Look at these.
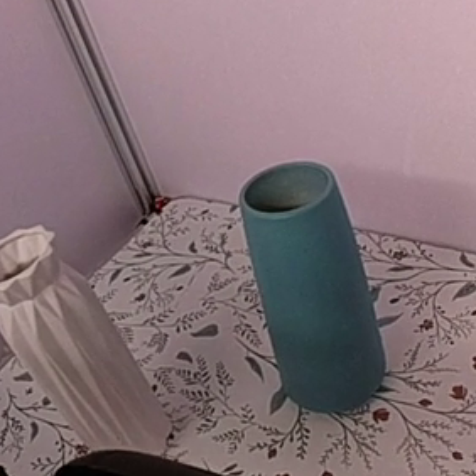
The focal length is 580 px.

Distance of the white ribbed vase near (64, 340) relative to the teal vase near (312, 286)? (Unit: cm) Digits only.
18.5

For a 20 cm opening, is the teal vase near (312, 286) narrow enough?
Yes

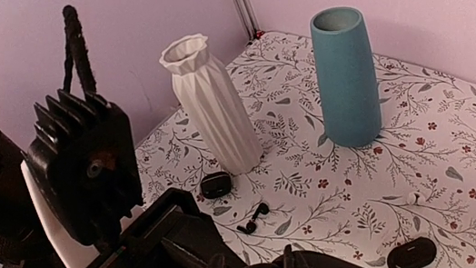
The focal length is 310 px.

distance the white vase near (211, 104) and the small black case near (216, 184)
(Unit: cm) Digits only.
15.2

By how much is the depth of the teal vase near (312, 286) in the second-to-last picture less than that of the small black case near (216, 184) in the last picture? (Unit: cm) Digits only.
8.8

